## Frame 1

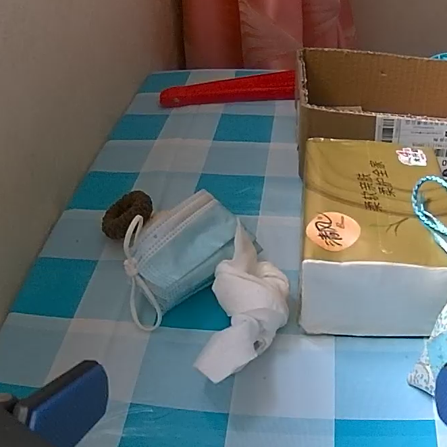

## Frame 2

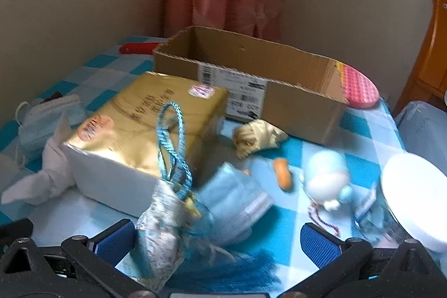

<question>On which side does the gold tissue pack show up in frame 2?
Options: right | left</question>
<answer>left</answer>
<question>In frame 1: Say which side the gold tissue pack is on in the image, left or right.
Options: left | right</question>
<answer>right</answer>
